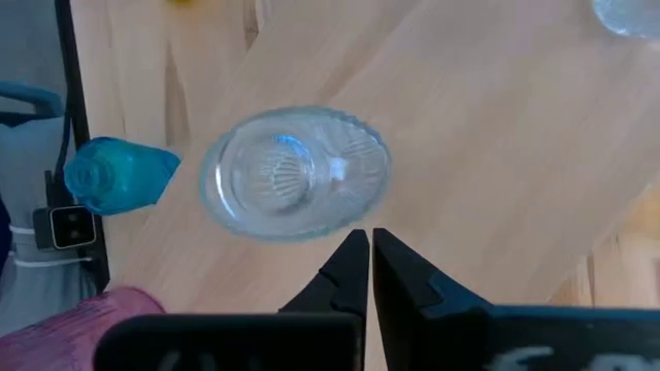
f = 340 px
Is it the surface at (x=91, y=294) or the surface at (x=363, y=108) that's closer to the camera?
the surface at (x=363, y=108)
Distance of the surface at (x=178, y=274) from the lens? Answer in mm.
199 mm
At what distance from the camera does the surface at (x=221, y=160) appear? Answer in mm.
190 mm
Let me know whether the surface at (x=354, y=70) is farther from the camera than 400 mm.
nope
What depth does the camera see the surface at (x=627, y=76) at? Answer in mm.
144 mm
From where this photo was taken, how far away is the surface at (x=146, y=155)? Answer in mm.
314 mm
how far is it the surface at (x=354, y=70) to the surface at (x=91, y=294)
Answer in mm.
422 mm
